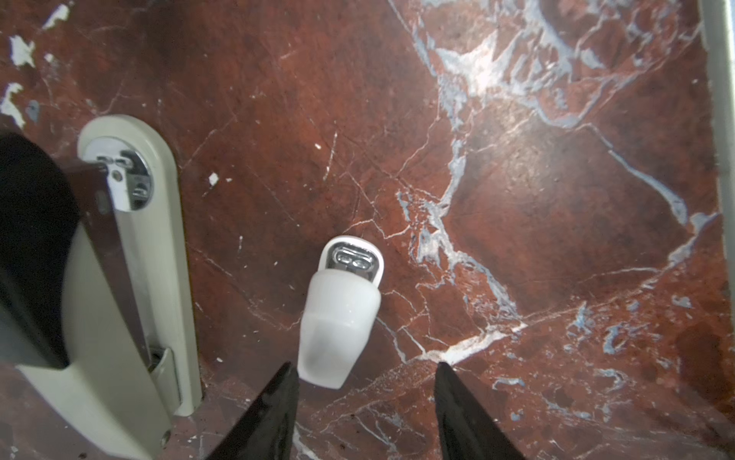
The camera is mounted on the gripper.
Q1. Check whether the width of the small white stapler is under 3.9 cm. True or false?
A1. true

